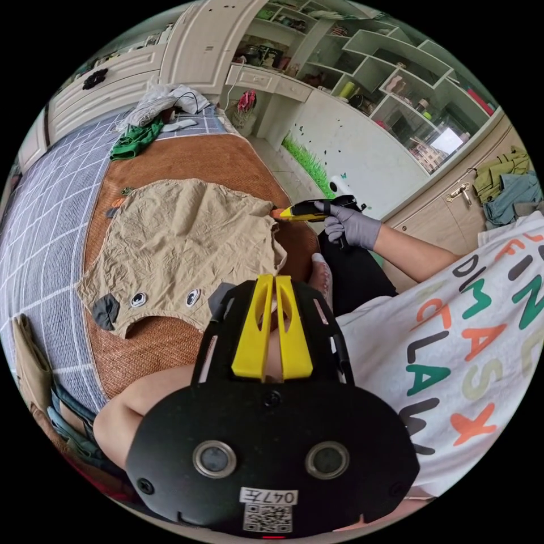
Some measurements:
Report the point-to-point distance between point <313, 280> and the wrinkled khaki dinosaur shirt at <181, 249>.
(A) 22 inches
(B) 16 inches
B
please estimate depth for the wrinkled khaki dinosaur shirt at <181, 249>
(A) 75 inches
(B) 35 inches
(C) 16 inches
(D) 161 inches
C
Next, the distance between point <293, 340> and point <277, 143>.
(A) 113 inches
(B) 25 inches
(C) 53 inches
A
